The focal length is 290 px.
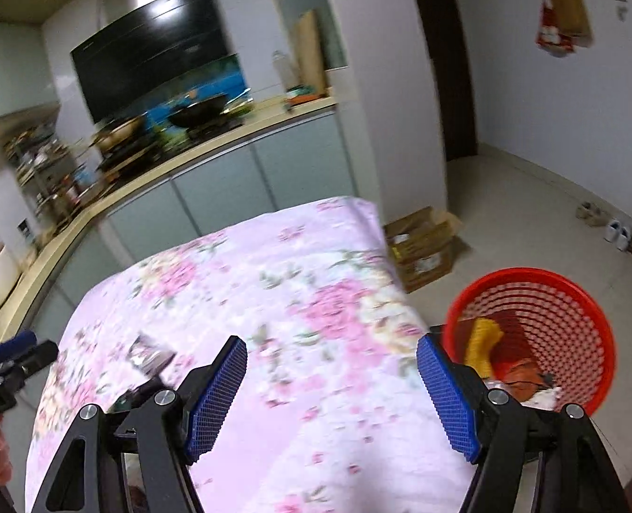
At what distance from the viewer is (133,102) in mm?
1252

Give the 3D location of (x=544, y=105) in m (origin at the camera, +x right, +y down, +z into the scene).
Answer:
(1.474, -1.024, 1.257)

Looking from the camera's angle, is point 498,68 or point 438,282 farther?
point 498,68

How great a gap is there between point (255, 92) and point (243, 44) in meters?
0.320

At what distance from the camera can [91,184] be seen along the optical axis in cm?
123.7

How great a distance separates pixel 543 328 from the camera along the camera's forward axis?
296 mm

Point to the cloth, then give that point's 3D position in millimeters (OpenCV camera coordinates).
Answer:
(334, 429), at (14, 143, 210)

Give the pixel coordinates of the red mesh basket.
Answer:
[527,272]

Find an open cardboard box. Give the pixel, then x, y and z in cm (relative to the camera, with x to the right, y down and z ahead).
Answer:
(424,246), at (42.2, -4.3, 108.2)

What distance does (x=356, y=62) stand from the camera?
2.619 feet

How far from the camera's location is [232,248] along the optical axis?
483 mm

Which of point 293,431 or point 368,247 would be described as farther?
point 368,247

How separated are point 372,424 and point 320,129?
1.174m

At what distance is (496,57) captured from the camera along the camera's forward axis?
1.402 m

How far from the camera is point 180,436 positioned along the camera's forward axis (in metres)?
0.062

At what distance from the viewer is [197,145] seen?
1106 mm

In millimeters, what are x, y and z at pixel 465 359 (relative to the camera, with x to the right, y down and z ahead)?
(184, 127, 309)

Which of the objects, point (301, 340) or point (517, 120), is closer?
point (301, 340)

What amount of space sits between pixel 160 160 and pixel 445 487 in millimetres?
1417

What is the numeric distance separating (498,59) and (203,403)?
7.796 ft
